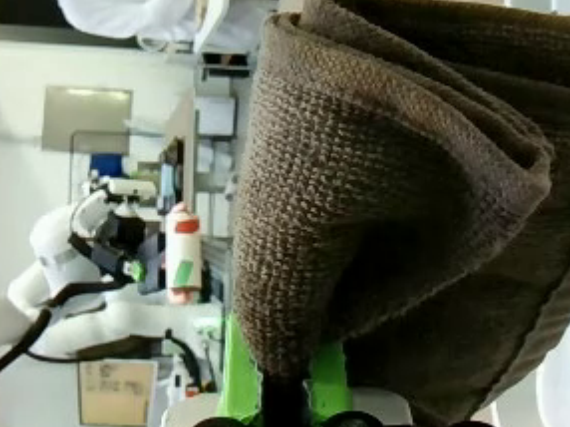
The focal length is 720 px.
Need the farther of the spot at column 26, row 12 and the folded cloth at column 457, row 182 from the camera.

The spot at column 26, row 12

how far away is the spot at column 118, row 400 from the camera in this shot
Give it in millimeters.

3240 millimeters

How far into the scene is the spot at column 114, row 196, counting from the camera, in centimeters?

120.5 centimeters

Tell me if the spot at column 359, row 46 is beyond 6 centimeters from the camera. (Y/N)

Y

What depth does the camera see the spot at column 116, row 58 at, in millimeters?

5448 millimeters

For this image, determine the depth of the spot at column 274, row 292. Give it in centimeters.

11.9 centimeters

